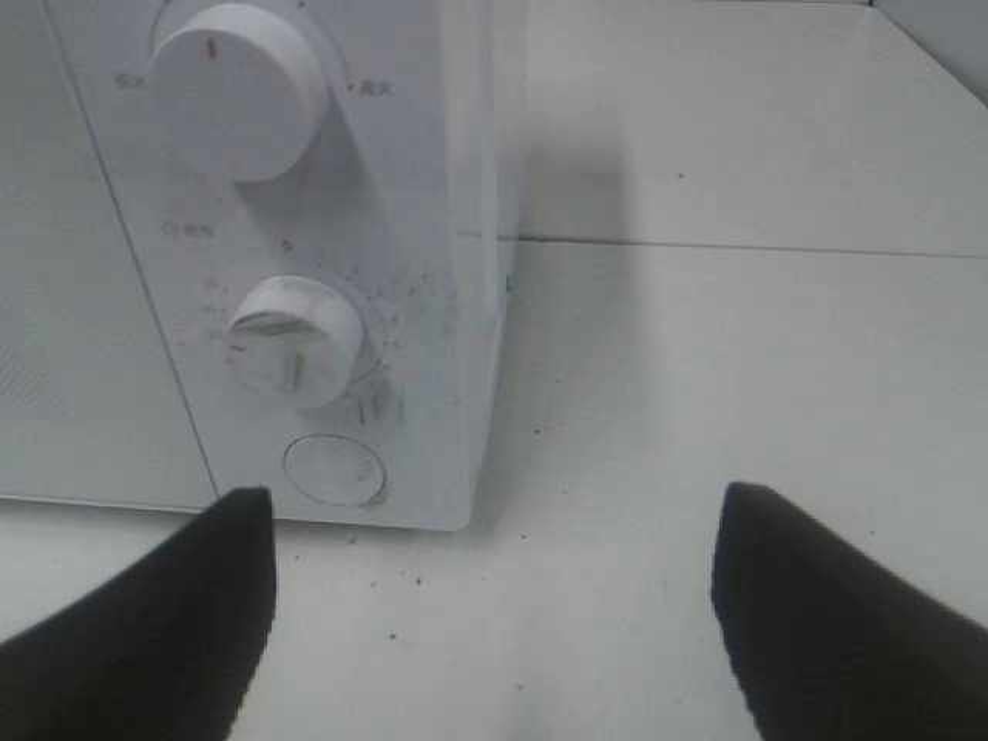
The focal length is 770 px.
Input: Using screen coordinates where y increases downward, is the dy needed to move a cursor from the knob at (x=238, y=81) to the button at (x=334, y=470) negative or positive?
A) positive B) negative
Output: A
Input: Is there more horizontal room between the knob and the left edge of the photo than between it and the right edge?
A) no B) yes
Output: A
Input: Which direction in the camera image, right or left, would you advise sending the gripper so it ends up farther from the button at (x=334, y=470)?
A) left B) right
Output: B
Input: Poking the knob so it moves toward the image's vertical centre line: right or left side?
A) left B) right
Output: A
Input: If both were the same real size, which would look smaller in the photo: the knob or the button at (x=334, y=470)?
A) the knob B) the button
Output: B
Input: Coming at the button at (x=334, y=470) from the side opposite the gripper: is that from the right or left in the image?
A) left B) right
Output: A
